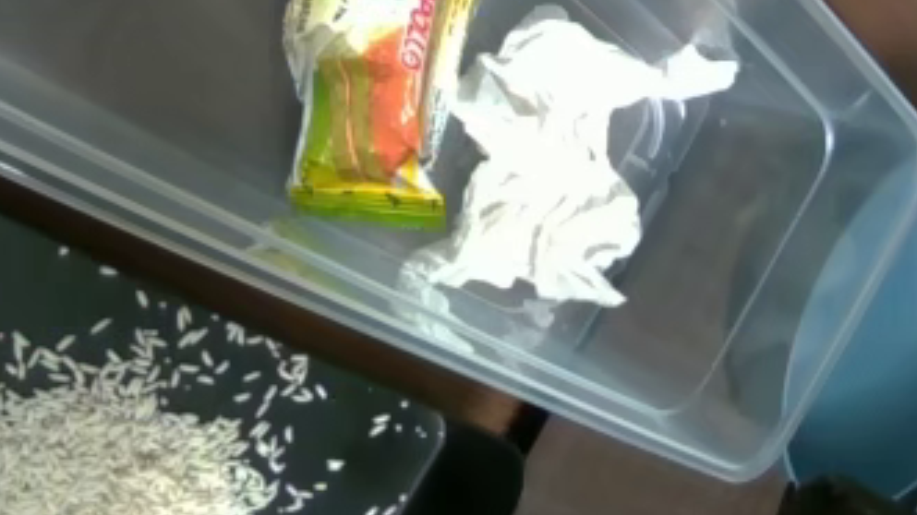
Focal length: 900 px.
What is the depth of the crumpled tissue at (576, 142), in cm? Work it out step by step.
Actual span ~ 9.5 cm
Edges: (533, 289), (607, 42)
Span in the image = sqrt((607 - 533)**2 + (289 - 42)**2) = 258 px
Distance from the camera = focal length * actual span / span in the image = 900 * 9.5 / 258 = 33.1 cm
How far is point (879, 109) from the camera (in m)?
0.287
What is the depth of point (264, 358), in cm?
31.3
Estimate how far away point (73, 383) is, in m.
0.281
